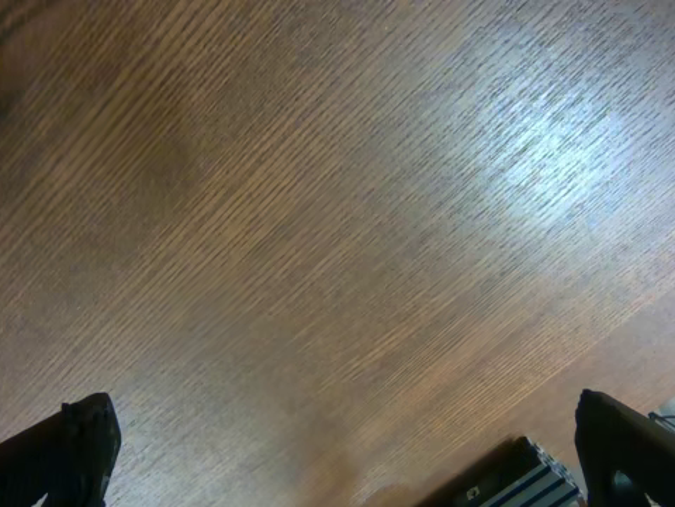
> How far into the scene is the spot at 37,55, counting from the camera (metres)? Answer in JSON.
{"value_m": 0.149}
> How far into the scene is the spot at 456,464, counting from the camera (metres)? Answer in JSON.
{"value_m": 0.302}
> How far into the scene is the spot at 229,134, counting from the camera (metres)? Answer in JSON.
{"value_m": 0.172}
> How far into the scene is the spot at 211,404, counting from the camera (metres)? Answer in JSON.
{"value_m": 0.239}
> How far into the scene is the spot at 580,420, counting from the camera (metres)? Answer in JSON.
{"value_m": 0.087}
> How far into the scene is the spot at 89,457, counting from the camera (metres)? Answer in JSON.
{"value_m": 0.087}
